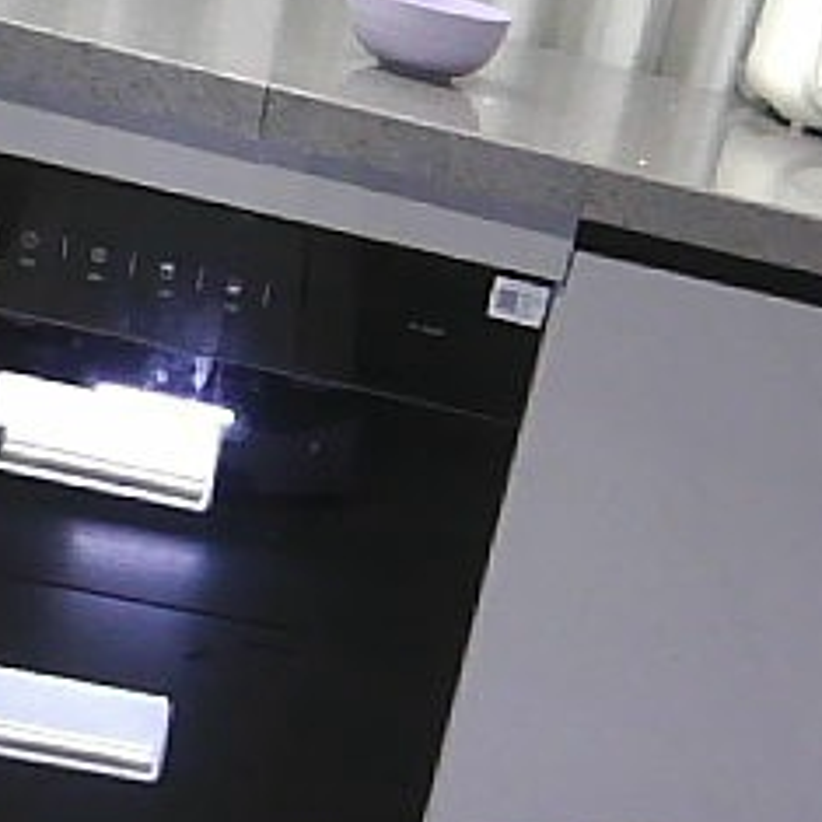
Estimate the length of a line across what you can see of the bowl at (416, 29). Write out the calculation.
Real size ≈ 11.9 cm
Edges: (350, 13), (496, 50)
Size in pixels = √((496 - 350)² + (50 - 13)²) = 151 px
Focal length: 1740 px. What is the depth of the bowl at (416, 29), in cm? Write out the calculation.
Distance from the camera = focal length · real size / size in pixels = 1740 · 11.9 / 151 = 137.1 cm
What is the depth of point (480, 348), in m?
1.254
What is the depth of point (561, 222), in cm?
124.1
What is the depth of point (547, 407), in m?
1.302
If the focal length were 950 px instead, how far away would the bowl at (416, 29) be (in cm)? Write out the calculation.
Distance from the camera = focal length · real size / size in pixels = 950 · 11.9 / 151 = 74.9 cm
